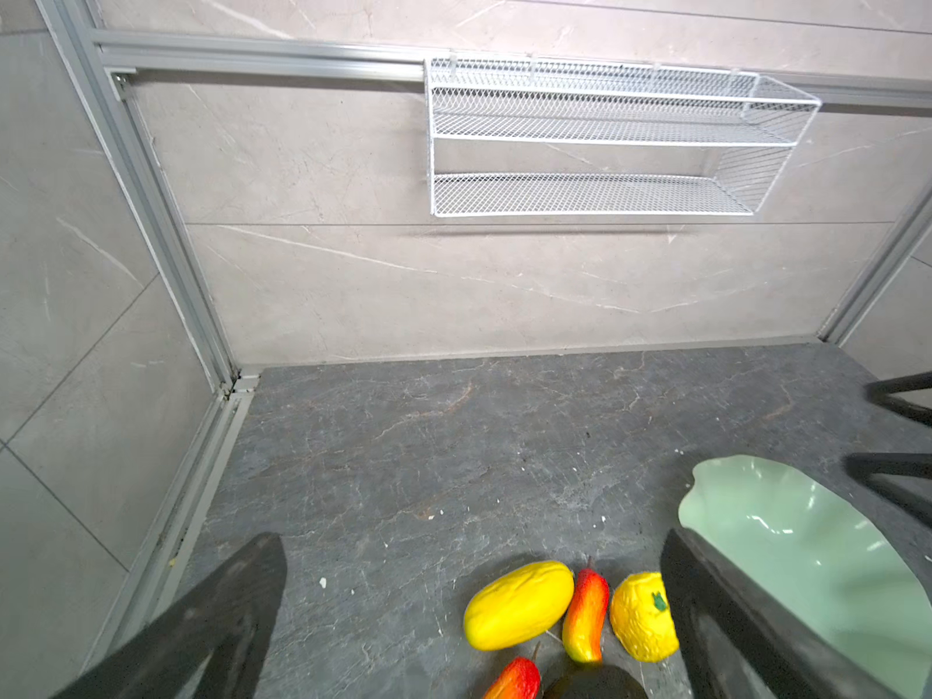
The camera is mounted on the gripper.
### gripper pushed 0.07 m where it points... still short of the bumpy round yellow fruit near (640, 603)? Answer in JSON.
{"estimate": true}

### What's the lateral misalignment of the bumpy round yellow fruit near (640, 603) relative to the jaws, in meters? Answer in JSON. Use signs: + is right.
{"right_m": 0.160}

### Going by the picture from the wrist, should the gripper shift up or shift down to point at the bumpy round yellow fruit near (640, 603)? Answer in JSON.
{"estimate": "down"}

